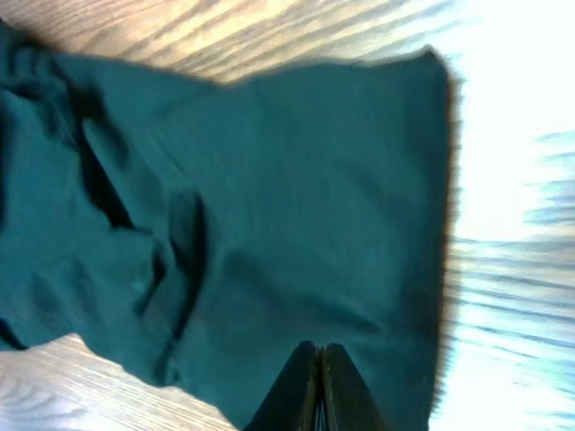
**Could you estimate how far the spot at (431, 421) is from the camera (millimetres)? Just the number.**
178

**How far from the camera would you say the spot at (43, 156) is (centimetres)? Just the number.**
26.7

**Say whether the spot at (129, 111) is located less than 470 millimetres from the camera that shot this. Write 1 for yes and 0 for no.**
1

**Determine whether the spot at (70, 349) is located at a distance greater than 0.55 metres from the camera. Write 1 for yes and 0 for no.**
0

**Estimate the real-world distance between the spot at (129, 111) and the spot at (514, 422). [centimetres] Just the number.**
24.8

